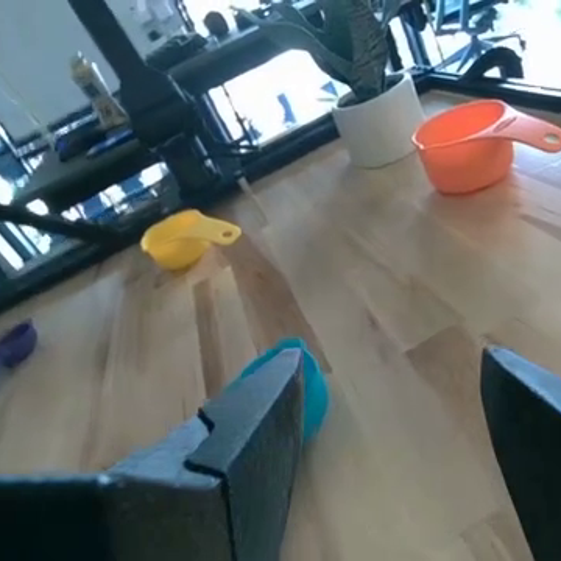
What length does the yellow plastic measuring cup at pixel (176, 240) have?
a) 139mm
b) 86mm
Answer: b
Tell me which of the orange cup at pixel (474, 156) and the yellow plastic measuring cup at pixel (176, 240) sits nearer to the lens.
a) the yellow plastic measuring cup
b) the orange cup
Answer: b
Can you measure the orange cup at pixel (474, 156) to the yellow plastic measuring cup at pixel (176, 240)?
a) 319mm
b) 545mm
c) 109mm
d) 187mm
Answer: a
